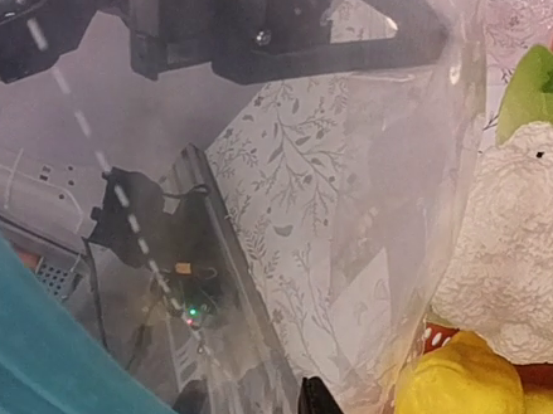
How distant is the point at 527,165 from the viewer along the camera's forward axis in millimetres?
152

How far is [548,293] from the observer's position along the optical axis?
138mm

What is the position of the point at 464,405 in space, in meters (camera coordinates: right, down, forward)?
(0.087, 0.093, 0.173)

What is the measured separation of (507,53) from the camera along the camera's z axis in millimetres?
338

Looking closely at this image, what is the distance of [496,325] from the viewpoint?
156 millimetres

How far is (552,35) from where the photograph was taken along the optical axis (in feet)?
0.733

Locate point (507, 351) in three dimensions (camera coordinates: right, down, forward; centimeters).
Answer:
(9.6, 6.1, 15.6)

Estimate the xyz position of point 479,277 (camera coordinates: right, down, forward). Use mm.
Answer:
(81, 29, 157)

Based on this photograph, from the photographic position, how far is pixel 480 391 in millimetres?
173

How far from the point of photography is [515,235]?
14.6cm

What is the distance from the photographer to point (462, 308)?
0.161m

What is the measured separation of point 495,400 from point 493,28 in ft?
1.115

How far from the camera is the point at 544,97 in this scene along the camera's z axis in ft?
0.610
